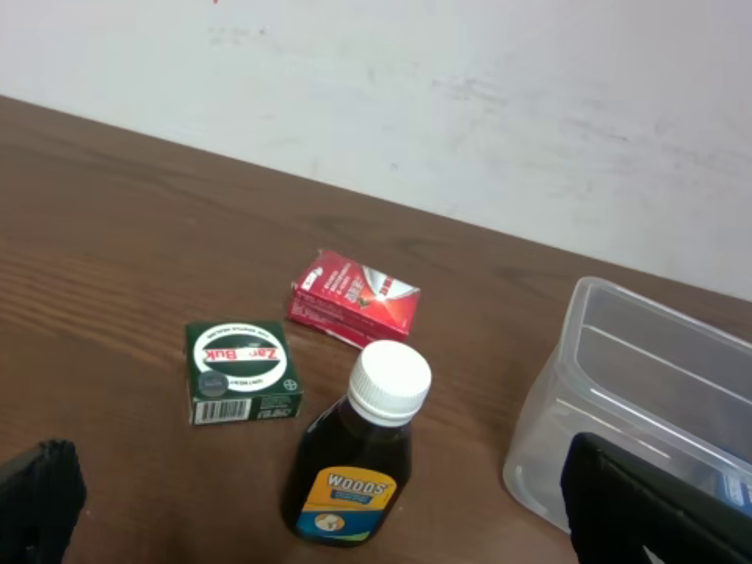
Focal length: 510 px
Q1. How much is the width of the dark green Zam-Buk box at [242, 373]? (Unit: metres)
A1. Roughly 0.06 m.

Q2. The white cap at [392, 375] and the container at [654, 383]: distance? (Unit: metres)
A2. About 0.22 m apart.

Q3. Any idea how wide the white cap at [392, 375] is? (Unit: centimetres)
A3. Around 3 cm across.

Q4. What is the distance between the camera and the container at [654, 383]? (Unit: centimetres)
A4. Roughly 31 cm from the viewpoint.

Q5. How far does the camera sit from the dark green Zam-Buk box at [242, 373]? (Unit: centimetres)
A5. That's 29 cm.

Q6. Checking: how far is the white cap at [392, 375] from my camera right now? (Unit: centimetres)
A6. Maybe 19 cm.

